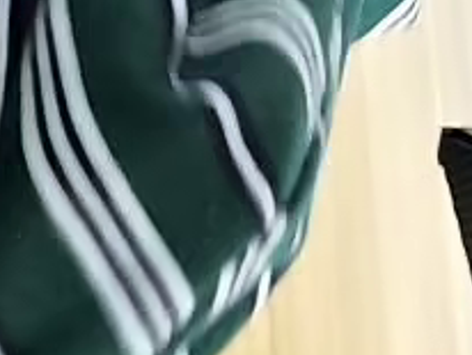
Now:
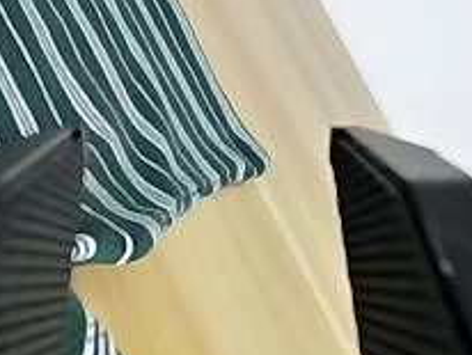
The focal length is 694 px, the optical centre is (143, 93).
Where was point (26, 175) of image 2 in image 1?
on the gripper
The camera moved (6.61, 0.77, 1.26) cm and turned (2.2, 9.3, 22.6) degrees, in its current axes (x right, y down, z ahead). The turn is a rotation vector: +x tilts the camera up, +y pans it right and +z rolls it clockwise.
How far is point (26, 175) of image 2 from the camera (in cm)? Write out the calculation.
Same point in image 1: it moves with the camera, so can't triangulate
Estimated depth ≈ 7.8 cm
